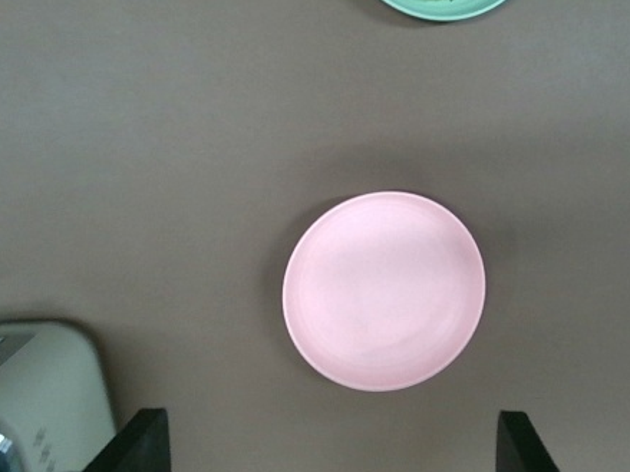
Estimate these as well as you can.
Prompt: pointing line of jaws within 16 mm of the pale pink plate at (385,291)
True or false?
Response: False

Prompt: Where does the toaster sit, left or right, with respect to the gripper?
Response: Left

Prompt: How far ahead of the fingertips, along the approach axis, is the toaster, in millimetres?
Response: 240 mm

